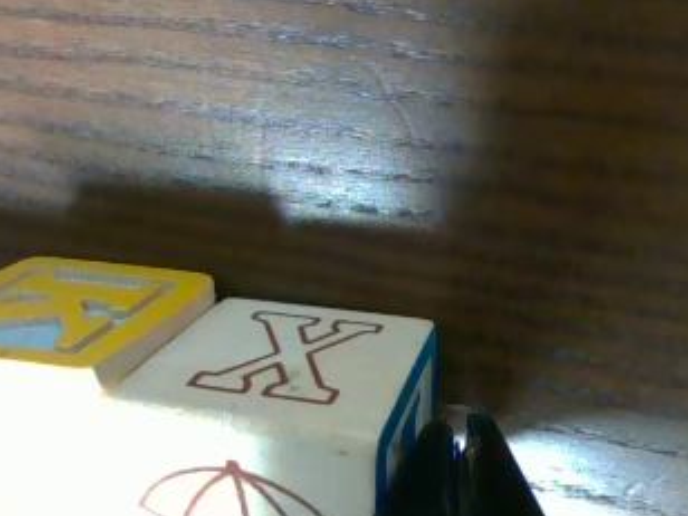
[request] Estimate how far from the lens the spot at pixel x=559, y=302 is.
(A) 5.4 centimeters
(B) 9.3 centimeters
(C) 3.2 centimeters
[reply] B
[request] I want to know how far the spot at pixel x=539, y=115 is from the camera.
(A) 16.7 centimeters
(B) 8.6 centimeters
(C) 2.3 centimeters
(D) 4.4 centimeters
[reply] B
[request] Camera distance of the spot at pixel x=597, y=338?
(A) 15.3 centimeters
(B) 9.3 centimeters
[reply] B
